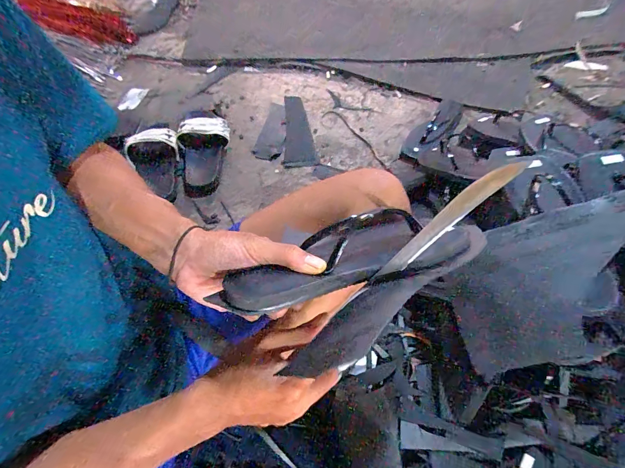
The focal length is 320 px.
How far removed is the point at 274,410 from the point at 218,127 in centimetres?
67.8

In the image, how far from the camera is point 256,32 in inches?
43.74

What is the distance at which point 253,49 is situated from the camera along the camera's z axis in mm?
1061

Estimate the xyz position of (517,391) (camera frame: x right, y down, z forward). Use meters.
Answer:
(0.300, 0.230, 0.472)

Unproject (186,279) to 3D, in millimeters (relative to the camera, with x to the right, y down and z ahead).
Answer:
(-110, 40, 284)

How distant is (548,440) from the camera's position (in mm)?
455

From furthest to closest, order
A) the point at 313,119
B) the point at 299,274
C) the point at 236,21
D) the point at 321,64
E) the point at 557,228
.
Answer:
the point at 236,21, the point at 321,64, the point at 313,119, the point at 557,228, the point at 299,274

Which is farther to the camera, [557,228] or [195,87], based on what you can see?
[195,87]

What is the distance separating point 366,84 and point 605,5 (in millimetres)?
822

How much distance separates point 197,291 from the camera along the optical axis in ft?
0.941

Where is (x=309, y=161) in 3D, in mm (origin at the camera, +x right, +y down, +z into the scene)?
(-8, -178, 788)

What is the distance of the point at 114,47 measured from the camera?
0.931 metres

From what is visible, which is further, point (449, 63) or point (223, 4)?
point (223, 4)

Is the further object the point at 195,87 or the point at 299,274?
the point at 195,87

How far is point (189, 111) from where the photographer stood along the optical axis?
2.949ft

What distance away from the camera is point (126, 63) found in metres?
0.936

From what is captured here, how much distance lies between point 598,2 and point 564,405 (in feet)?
4.209

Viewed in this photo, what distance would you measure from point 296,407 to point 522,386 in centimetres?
38.3

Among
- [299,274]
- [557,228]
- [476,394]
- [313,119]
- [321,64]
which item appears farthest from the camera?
[321,64]

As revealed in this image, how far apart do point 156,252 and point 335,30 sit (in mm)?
1116

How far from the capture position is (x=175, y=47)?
38.50 inches

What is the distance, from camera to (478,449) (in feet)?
1.502

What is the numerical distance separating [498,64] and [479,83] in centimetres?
9.4
